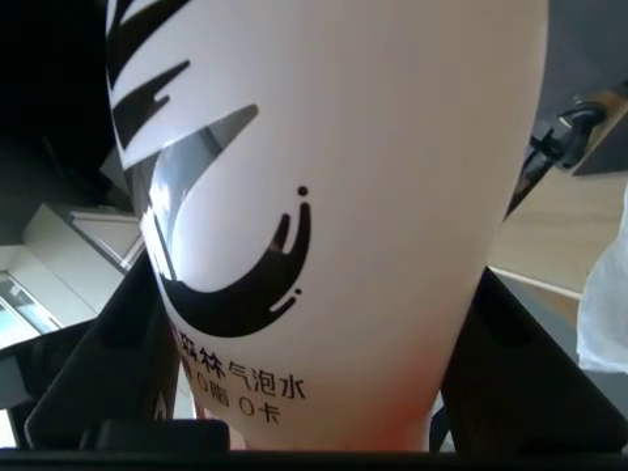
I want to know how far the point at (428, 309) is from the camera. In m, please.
I'd estimate 0.071 metres.

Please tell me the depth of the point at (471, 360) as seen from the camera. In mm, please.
The point at (471, 360) sits about 83 millimetres away.

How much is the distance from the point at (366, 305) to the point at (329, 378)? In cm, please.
That's roughly 1.6 centimetres.

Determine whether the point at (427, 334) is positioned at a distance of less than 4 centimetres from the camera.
No.

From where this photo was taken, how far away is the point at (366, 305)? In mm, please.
Its depth is about 67 millimetres.

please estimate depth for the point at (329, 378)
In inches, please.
That's 2.9 inches.

